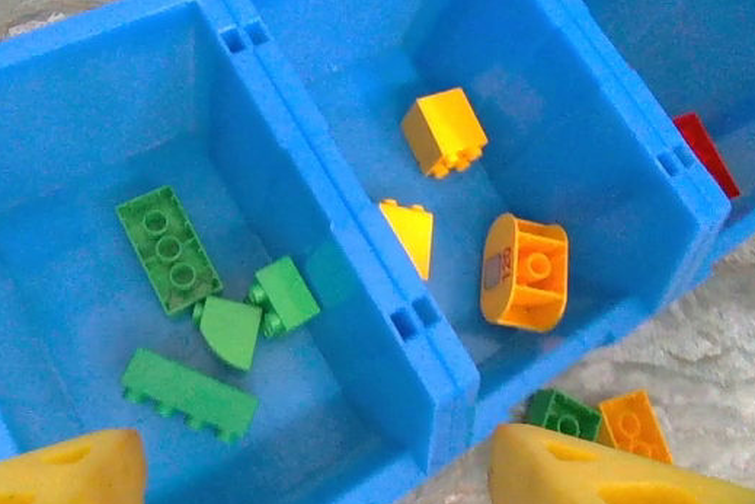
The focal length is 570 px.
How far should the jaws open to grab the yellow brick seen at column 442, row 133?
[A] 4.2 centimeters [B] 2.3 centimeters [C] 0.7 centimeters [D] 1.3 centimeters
A
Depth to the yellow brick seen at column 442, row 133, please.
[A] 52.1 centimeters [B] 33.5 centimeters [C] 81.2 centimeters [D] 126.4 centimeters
B
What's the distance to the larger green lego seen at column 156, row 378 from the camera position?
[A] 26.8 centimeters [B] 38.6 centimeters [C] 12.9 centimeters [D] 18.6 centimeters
A
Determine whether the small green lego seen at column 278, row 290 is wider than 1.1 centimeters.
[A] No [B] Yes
B
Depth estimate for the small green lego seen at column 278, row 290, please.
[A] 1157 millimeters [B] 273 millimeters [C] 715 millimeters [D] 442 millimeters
B
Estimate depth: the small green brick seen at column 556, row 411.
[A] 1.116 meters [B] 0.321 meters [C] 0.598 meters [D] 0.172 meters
B
